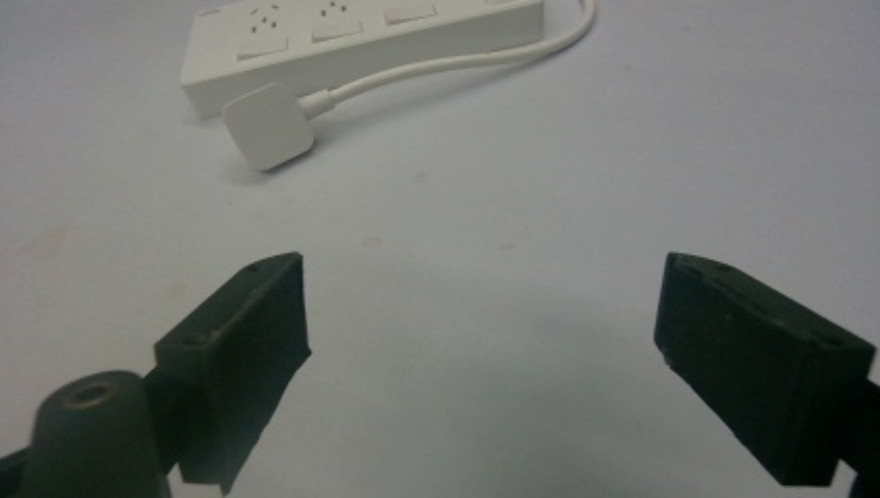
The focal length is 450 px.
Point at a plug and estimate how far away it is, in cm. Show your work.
Pixel: (266, 117)
Edges: (237, 142), (329, 96)
Span in the image = √((329 - 237)² + (142 - 96)²) = 103 px
Real span ≈ 5.2 cm
Distance = focal length · real span / span in the image = 450 · 5.2 / 103 = 22.7 cm
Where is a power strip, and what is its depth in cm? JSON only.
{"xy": [304, 44], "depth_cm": 25.8}
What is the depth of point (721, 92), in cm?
22.9
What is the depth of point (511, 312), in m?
0.172
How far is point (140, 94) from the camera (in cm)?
29.6
